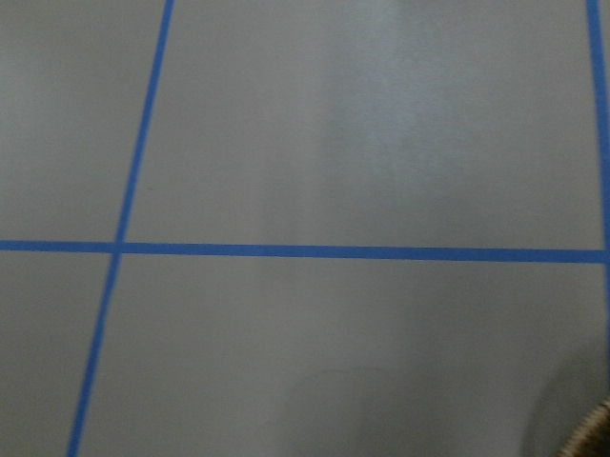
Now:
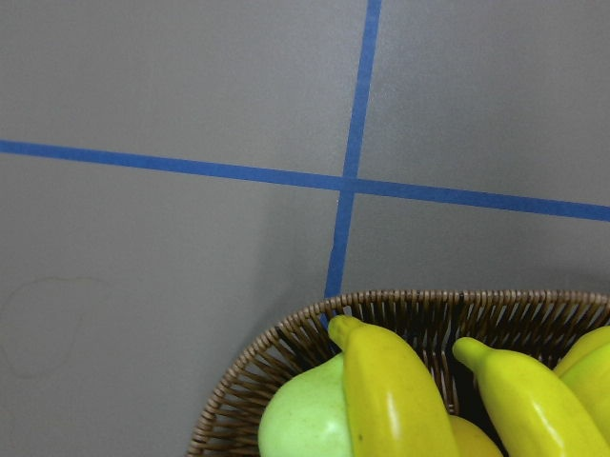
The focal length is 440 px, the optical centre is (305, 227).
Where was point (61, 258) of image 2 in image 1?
[368, 356]
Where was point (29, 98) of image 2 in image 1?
[298, 207]
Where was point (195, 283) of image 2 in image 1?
[512, 369]
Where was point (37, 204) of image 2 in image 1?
[331, 306]
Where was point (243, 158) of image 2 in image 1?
[528, 242]
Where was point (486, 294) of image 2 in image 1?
out of view
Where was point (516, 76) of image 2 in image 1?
out of view
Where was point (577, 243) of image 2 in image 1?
out of view
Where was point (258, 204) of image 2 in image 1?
[556, 285]
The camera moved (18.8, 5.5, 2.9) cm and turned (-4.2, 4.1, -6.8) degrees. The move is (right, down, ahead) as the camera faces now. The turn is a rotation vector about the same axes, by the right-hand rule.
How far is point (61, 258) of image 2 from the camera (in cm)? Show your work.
Same point in image 1: (368, 356)
Lens distortion: small
Corrected for the turn = (368, 356) rotated by (4.2, -4.1, 6.8) degrees = (322, 326)
Shift in x = 322 − 61 = 261 px
Pixels from centre = 322 − 305 = 17 px
Depth = (focal length × move right − pixels from centre × move ahead) / shift = (440 × 18.8 − 17 × 2.9) / 261 = (8272 − 49.3) / 261 = 8222.7 / 261 = 31.5 cm
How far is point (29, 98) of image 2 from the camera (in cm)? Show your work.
Same point in image 1: (298, 207)
Lens distortion: small
Corrected for the turn = (298, 207) rotated by (4.2, -4.1, 6.8) degrees = (271, 172)
Shift in x = 271 − 29 = 242 px
Pixels from centre = 271 − 305 = -34 px
Depth = (focal length × move right − pixels from centre × move ahead) / shift = (440 × 18.8 − (-34) × 2.9) / 242 = (8272 − (-98.6)) / 242 = 8370.6 / 242 = 34.6 cm
